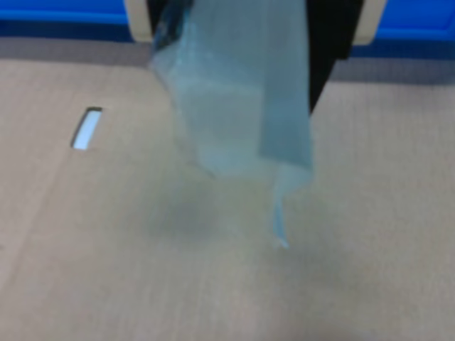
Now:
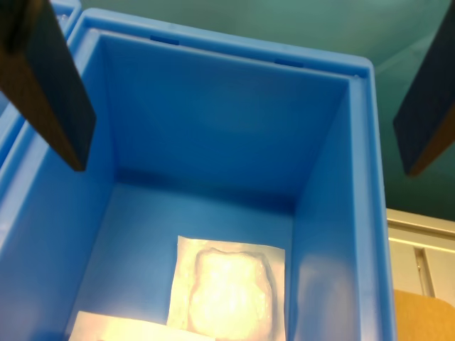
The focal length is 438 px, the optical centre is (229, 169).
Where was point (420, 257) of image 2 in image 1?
out of view
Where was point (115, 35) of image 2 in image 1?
out of view
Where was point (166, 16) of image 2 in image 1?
out of view
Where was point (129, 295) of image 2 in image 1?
out of view
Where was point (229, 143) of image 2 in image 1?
out of view
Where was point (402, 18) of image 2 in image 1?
out of view
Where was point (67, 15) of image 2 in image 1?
out of view
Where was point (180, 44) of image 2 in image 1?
out of view
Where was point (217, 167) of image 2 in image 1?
out of view
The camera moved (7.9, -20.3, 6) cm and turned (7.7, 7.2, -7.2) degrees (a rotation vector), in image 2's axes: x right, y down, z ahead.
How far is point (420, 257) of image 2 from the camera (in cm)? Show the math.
Match in image 1: out of view, so can't triangulate
Depth ≈ 35.6 cm
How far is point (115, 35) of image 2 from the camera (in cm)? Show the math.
Match in image 1: out of view, so can't triangulate
Depth ≈ 22.4 cm
